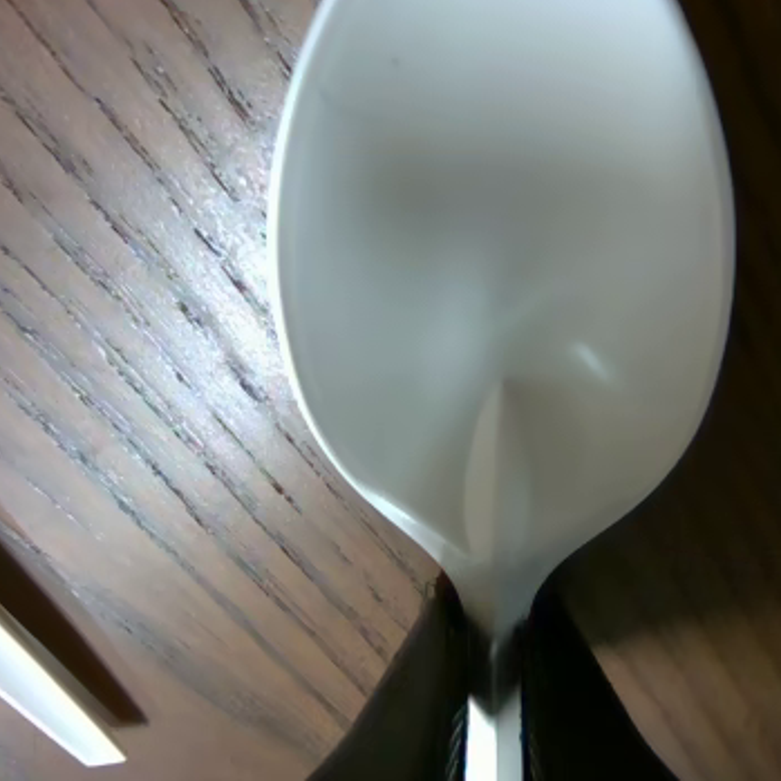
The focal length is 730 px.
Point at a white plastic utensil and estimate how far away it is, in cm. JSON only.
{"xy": [504, 209], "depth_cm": 6.1}
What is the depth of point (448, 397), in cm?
7.1
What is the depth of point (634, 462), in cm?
7.9
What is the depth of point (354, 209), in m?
0.061
